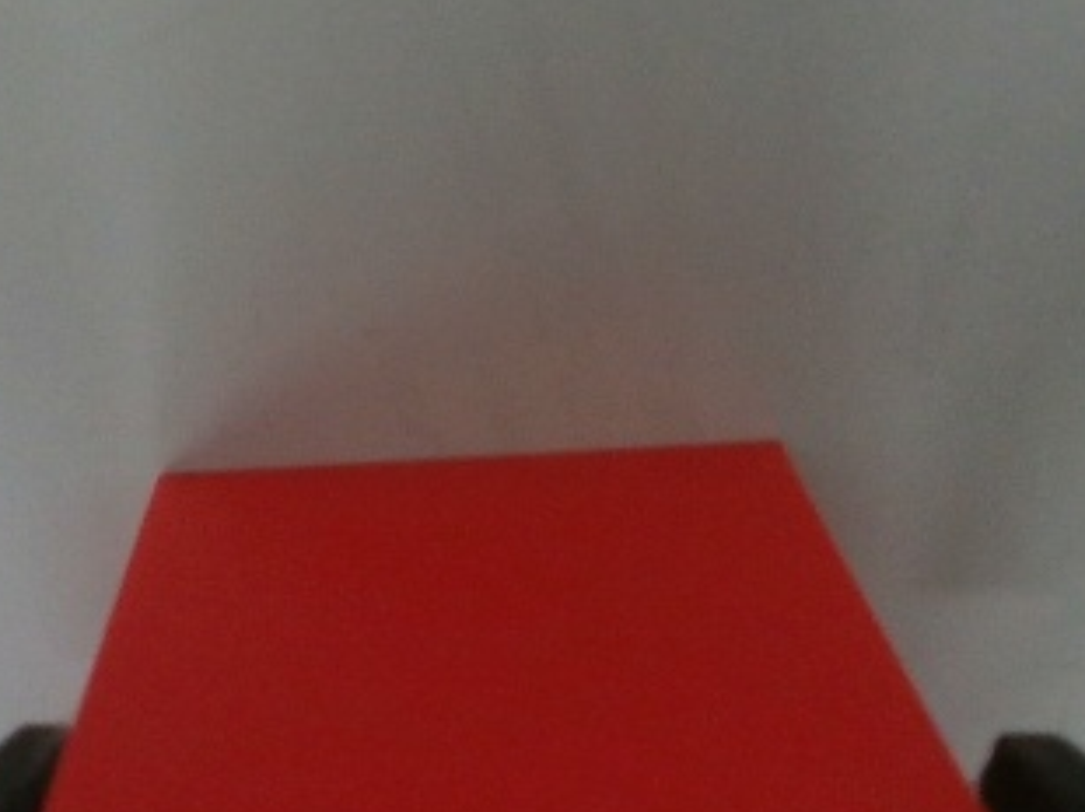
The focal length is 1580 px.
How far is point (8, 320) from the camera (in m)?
0.119
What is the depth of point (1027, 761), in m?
0.110
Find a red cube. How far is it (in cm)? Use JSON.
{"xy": [509, 792], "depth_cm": 9.0}
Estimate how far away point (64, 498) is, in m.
0.125
